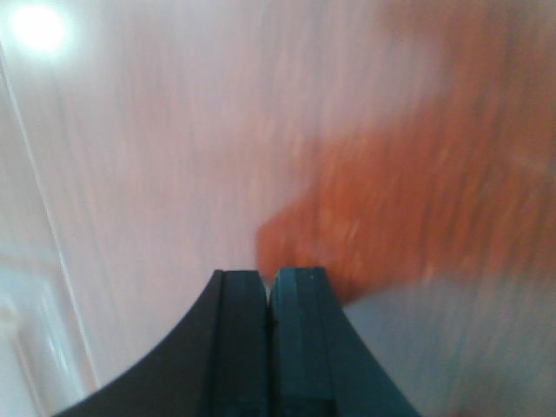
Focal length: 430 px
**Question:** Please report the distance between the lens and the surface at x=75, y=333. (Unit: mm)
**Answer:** about 180 mm

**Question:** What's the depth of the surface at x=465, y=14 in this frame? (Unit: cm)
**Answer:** about 8.1 cm

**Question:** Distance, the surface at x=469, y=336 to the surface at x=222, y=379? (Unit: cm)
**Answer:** about 6.8 cm

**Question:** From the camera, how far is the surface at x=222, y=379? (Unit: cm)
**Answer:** about 7.2 cm

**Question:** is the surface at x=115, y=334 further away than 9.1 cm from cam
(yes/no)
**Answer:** yes

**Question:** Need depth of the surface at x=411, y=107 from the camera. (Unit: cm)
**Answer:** about 9.8 cm

